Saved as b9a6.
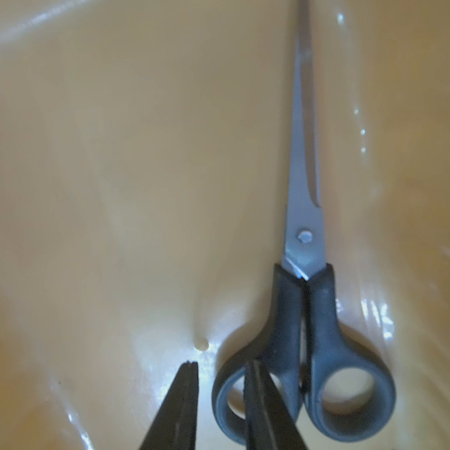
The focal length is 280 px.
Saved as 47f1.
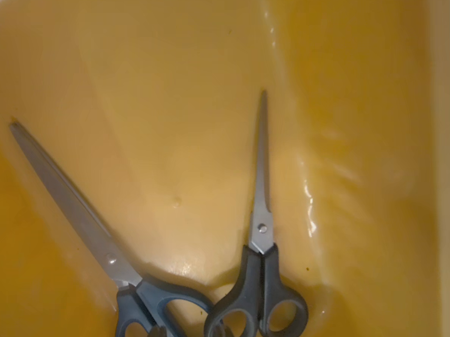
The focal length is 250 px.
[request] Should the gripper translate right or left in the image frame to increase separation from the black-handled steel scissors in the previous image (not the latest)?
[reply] Left
